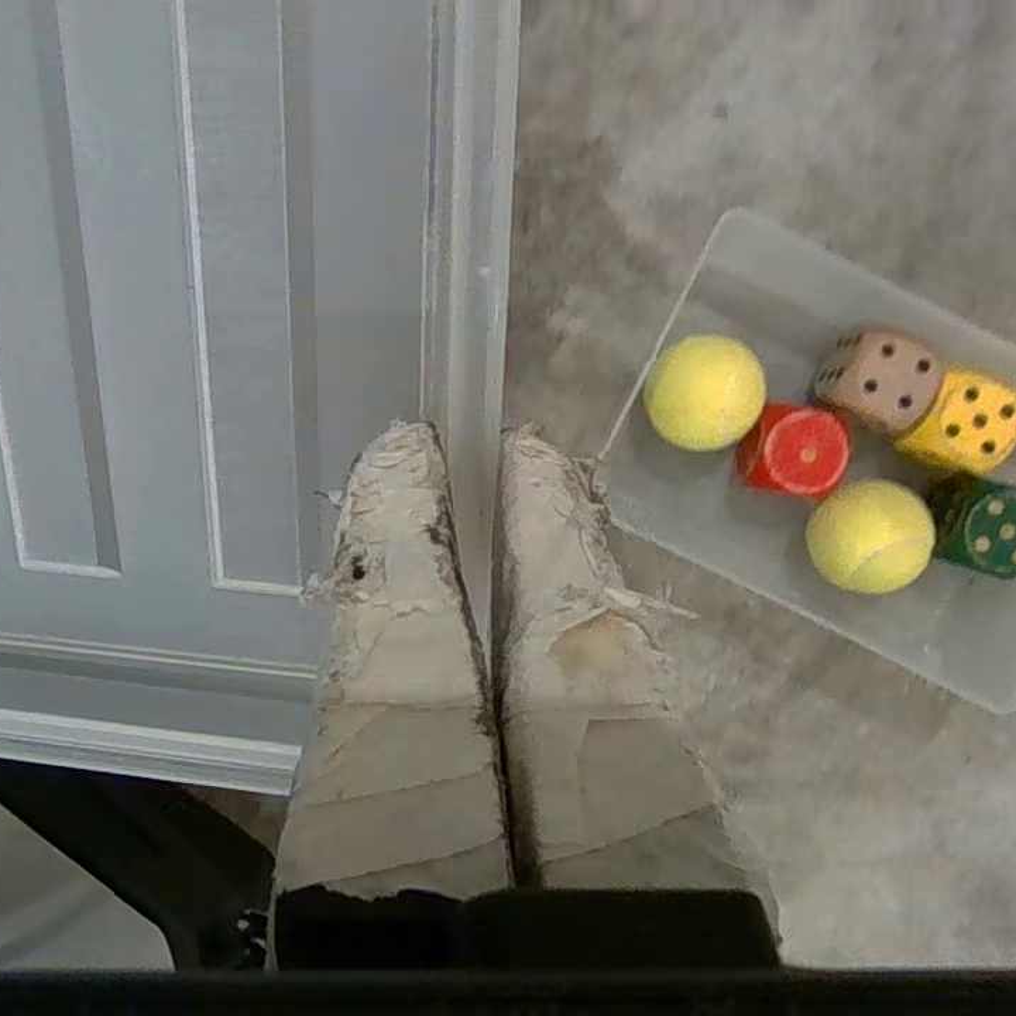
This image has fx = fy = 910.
Question: Reading this image like a line of English text, which would you reach first, the red rounded die at (796, 442) or the yellow die at (965, 435)?
A) the red rounded die
B) the yellow die
Answer: A

Question: Assuming grippers parked at each side edge of the image and the closer one picks things up, will the left gripper pick up the red rounded die at (796, 442)?
A) no
B) yes
Answer: A

Question: To slip past the yellow die at (965, 435) without contact, should the gripper travel along the left or right part of the frame?
A) right
B) left
Answer: B

